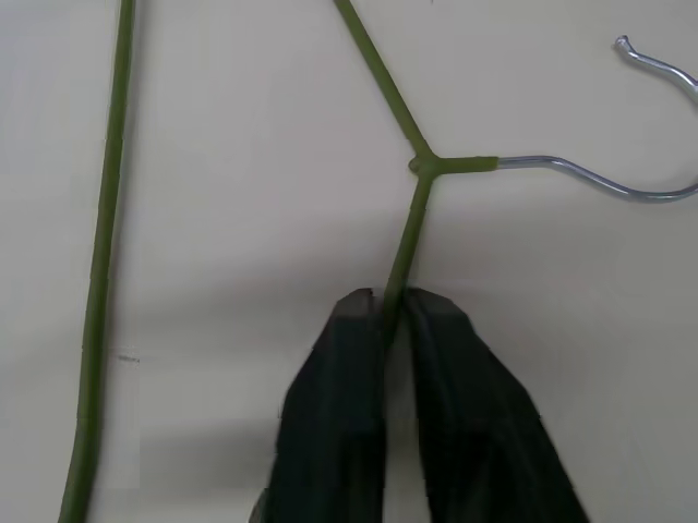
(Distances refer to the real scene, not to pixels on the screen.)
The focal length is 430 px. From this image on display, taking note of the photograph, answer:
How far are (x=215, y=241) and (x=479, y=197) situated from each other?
6.6 centimetres

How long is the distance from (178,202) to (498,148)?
0.083 metres

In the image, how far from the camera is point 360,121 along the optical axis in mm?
113

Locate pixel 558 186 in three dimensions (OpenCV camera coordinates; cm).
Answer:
(5.4, -1.9, 10.9)

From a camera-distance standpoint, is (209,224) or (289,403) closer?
(289,403)

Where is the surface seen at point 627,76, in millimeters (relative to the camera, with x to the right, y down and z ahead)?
(78, -51, 117)

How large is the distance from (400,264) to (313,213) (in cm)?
2.5

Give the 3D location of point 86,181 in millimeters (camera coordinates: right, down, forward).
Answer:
(-66, -21, 110)

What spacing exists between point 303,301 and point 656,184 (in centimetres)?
9.5

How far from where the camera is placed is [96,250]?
0.103 meters

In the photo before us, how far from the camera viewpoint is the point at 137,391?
9.6cm

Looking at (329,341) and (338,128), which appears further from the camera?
(338,128)

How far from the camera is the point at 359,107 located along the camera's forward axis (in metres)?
0.115

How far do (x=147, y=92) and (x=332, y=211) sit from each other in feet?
0.207

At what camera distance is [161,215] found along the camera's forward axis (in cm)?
10.7

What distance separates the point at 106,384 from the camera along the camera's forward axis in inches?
3.76

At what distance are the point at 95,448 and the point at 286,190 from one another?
0.234 ft

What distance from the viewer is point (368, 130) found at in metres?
0.113

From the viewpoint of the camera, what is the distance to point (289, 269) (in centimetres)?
10.3

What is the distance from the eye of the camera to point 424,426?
7.7 cm
